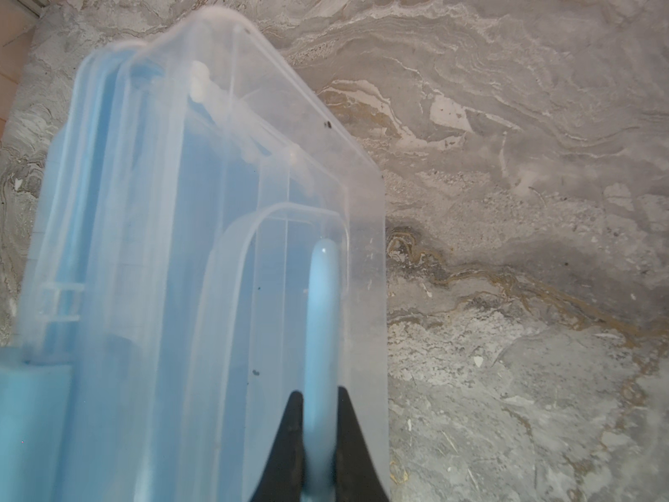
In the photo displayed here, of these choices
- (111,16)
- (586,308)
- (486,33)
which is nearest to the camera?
(586,308)

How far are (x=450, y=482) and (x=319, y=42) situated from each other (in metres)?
0.335

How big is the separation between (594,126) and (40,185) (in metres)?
0.610

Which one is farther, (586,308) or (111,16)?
(111,16)

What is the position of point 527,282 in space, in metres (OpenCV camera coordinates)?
(0.118, 0.018, 0.185)

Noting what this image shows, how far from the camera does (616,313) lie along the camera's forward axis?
6.76 inches

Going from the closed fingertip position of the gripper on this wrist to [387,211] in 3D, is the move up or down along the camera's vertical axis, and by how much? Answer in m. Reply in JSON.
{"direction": "up", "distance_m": 0.077}

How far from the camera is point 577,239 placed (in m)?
0.182

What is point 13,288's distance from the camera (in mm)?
345

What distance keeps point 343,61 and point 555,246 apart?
210 millimetres

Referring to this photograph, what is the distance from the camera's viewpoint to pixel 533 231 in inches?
7.42

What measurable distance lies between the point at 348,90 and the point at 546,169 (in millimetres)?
157

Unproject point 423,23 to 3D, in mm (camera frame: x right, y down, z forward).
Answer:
(71, -174, 232)

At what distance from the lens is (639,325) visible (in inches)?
6.63

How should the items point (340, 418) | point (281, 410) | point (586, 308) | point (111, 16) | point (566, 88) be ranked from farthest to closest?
point (111, 16), point (566, 88), point (586, 308), point (281, 410), point (340, 418)

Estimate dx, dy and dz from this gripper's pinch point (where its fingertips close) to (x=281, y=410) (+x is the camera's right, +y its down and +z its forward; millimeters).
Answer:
(-19, 31, 54)

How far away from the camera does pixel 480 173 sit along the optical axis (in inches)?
7.97

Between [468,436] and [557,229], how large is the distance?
131 mm

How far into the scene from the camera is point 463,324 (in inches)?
7.50

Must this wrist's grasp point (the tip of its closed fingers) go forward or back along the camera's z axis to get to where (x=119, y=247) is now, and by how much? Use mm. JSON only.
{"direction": "back", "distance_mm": 17}

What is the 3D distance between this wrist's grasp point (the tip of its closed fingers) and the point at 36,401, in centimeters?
7.4

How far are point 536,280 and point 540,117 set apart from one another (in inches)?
4.01

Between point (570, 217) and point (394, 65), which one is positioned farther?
point (394, 65)

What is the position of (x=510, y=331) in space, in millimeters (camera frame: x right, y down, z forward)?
(106, 46, 183)

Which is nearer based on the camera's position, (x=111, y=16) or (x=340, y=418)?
(x=340, y=418)

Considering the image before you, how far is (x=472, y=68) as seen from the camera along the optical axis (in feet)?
0.706

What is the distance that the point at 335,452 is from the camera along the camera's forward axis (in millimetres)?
69
